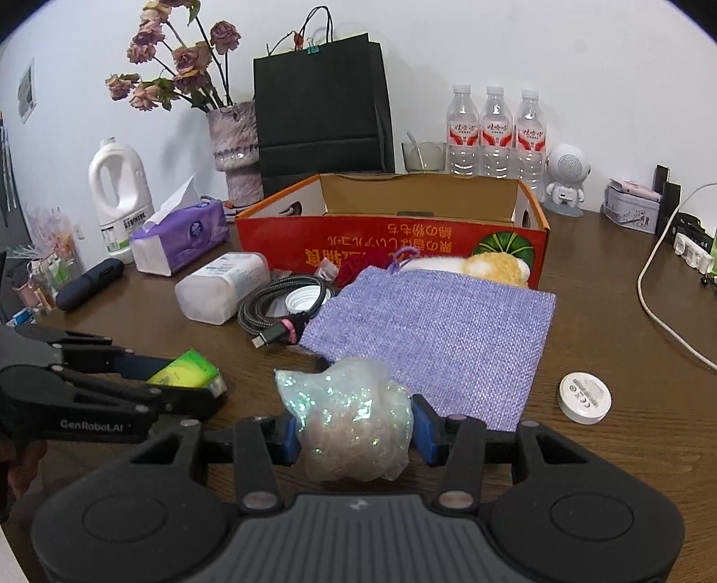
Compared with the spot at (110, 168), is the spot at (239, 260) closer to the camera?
yes
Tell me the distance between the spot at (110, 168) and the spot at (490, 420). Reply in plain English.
The spot at (110, 168) and the spot at (490, 420) are 67.5 centimetres apart.
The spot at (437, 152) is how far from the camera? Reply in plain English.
Measured from the camera, the spot at (437, 152) is 57.5 centimetres away.
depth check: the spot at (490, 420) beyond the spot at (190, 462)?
yes
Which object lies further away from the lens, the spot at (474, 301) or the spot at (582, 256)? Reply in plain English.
Between the spot at (474, 301) and the spot at (582, 256), the one lying at greater depth is the spot at (582, 256).
